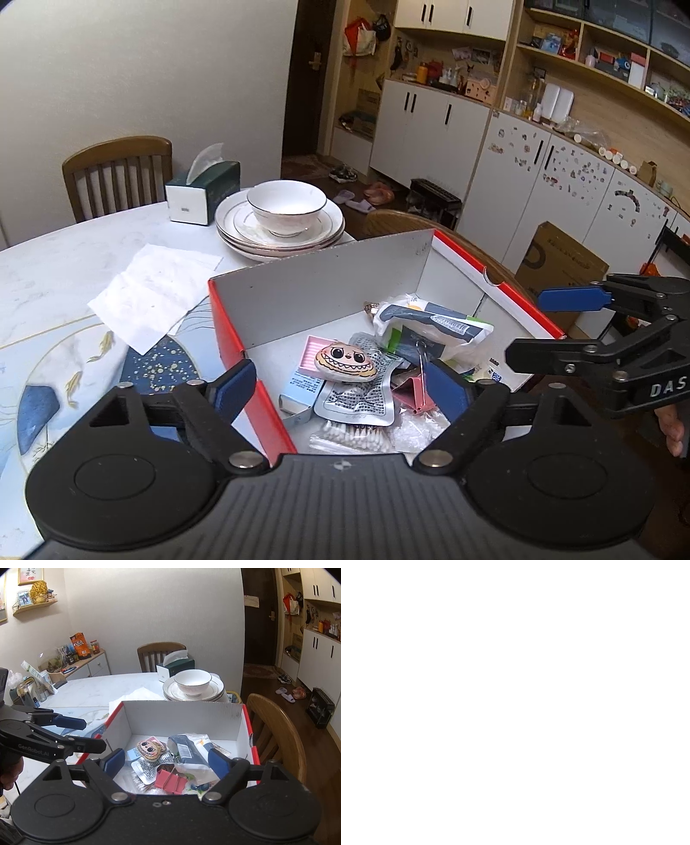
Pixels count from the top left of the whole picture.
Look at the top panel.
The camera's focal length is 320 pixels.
The point at <232, 199> appears at a camera distance of 505 millimetres.
Out of the point at <183, 74> and the point at <587, 231>, closest to the camera is the point at <183, 74>.
Measured from the camera, the point at <611, 299> is 165 millimetres away.
Seen from the camera, the point at <559, 149> lies at a depth of 1327 millimetres.
The actual distance between the point at <97, 425> and the point at <559, 149> is close to 1929 millimetres.
The point at <232, 199> and the point at <611, 299> sit about 523 millimetres from each other.
